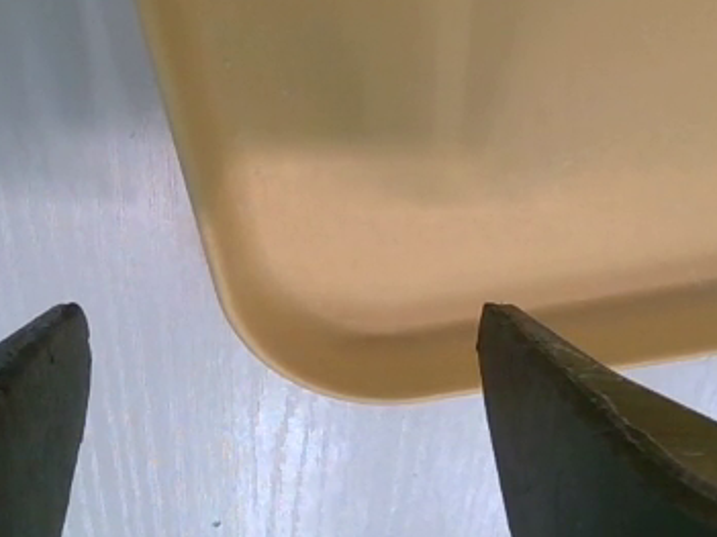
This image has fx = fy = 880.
<question>What's the distance to the surface at (x=591, y=293) from the camera position?
[1] 3.8in
[2] 7.4in
[3] 5.3in
[4] 10.4in</question>
<answer>2</answer>
<question>What's the distance to the surface at (x=315, y=1) from the camera position?
[1] 11.4in
[2] 5.8in</question>
<answer>2</answer>
<question>What's the distance to the surface at (x=64, y=29) from the camera position?
[1] 12.7in
[2] 5.8in
[3] 2.6in</question>
<answer>2</answer>
